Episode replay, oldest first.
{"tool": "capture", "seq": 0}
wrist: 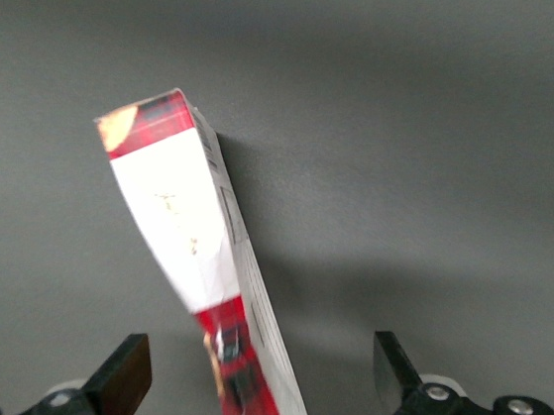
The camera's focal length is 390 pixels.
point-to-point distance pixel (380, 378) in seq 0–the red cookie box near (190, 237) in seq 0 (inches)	3.5
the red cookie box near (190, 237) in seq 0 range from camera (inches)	6.0
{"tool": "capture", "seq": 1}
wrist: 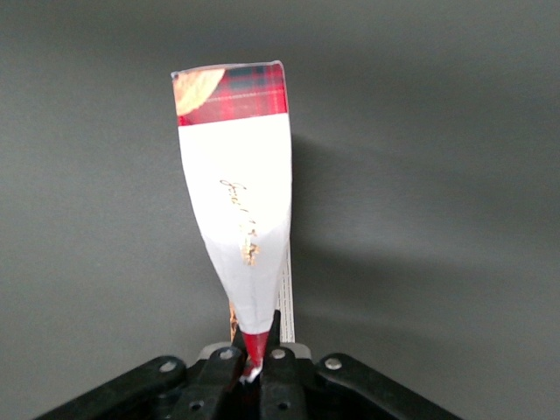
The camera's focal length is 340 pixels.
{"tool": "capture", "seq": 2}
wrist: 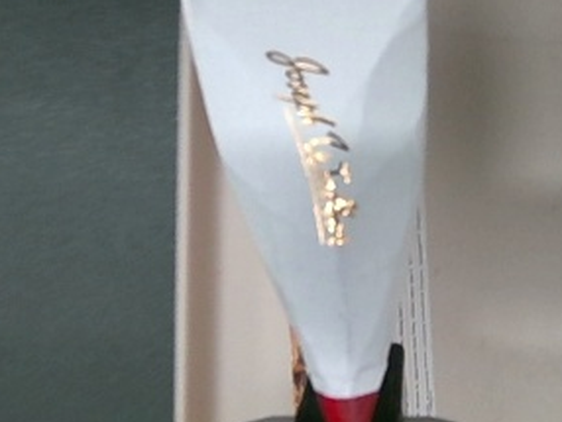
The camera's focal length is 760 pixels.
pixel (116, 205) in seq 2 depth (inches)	9.8
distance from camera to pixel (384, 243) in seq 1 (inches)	8.8
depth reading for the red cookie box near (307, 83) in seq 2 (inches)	4.4
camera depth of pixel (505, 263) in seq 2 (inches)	9.0
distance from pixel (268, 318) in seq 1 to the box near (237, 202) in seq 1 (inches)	1.7
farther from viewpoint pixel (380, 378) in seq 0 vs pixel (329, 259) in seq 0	pixel (329, 259) in seq 0
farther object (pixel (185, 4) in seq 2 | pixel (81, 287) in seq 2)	pixel (81, 287) in seq 2
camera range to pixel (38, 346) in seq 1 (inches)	9.5
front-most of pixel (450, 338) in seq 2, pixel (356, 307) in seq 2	pixel (356, 307) in seq 2
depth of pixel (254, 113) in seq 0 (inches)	10.0
